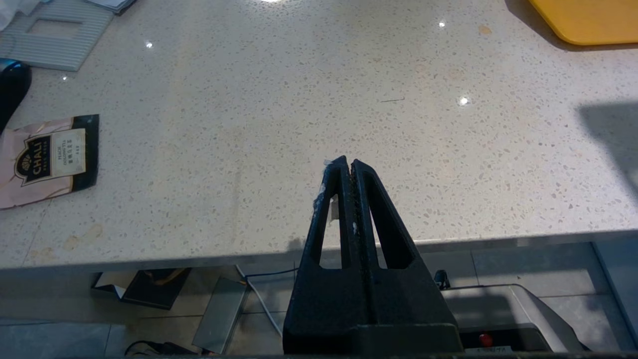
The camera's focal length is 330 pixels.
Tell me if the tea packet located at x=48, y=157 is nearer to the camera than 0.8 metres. yes
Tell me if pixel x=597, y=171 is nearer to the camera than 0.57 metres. yes
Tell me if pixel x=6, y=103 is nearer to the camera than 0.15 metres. no
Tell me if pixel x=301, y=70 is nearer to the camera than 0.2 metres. no
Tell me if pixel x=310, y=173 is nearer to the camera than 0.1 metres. no
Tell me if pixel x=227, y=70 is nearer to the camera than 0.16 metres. no
